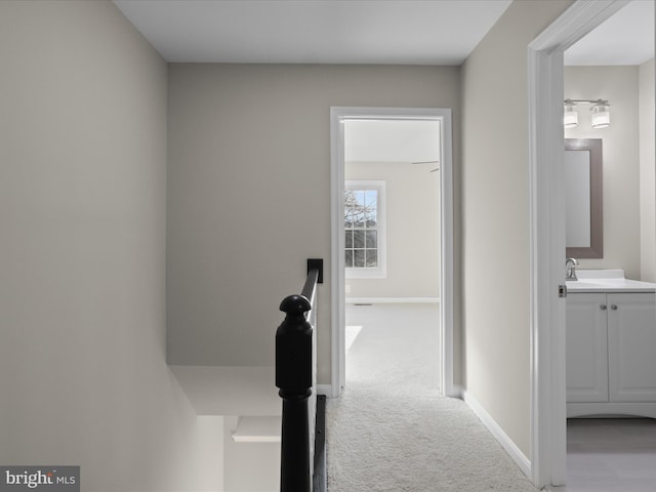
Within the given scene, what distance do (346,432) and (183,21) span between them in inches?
103

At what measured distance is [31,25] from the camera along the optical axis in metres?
1.78

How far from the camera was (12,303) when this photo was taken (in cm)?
170

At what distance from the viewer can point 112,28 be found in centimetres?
247

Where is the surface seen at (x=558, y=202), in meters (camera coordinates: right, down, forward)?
(1.07, -0.20, 2.10)

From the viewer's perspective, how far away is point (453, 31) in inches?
109

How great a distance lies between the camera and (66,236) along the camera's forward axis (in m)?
2.05

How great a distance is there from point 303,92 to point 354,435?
2.37 m

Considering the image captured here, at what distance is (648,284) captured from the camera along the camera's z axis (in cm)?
301

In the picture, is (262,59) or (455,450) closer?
(455,450)

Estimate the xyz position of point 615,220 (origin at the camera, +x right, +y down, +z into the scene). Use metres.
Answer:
(2.13, -0.19, 3.36)

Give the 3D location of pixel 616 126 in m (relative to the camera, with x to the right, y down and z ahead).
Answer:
(2.14, -0.88, 3.36)

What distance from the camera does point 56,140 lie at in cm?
197

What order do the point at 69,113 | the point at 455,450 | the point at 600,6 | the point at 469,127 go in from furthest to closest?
the point at 469,127 > the point at 455,450 > the point at 69,113 > the point at 600,6

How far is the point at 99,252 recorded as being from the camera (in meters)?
2.36

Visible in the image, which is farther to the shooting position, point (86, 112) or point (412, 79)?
point (412, 79)

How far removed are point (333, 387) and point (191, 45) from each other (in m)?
2.56

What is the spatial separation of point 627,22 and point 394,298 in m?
5.82

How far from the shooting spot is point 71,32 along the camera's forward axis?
2.06 m

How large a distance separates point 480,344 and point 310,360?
205cm

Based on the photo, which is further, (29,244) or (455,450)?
(455,450)

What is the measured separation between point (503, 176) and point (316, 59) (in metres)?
1.61

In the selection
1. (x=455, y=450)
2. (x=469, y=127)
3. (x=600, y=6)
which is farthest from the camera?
(x=469, y=127)
